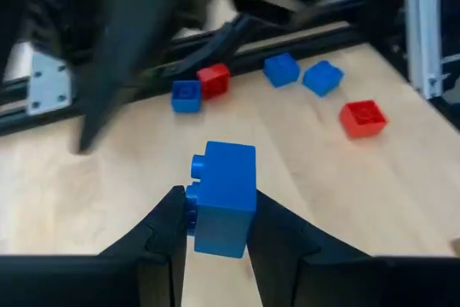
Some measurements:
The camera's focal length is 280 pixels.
<question>Would it be wrong to say the red cube at pixel (363, 119) is in the left half of the picture? Answer in JSON.</question>
<answer>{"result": "yes"}</answer>
<question>If this photo were rotated 180 degrees, would the small blue cube at pixel (186, 89) end up to the left or right of the small blue block at pixel (323, 76)? Answer in JSON.</question>
<answer>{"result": "right"}</answer>
<question>Imagine looking back at the camera from the far side of the scene. Would the small blue cube at pixel (186, 89) be on your right or left compared to the small blue block at pixel (323, 76)? Answer in JSON.</question>
<answer>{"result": "right"}</answer>
